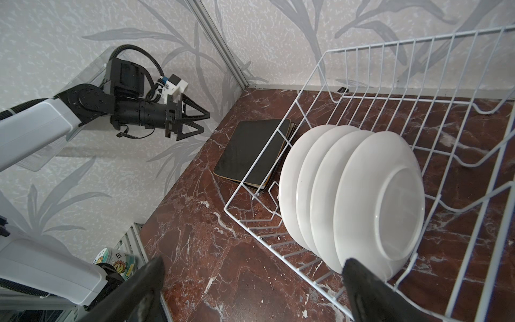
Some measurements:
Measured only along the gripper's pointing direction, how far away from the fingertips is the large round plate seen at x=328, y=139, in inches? 6.9 in
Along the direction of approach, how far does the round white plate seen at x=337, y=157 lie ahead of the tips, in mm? 145 mm
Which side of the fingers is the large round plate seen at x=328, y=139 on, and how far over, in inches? 4.4 in to the right
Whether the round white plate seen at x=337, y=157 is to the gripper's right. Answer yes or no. yes
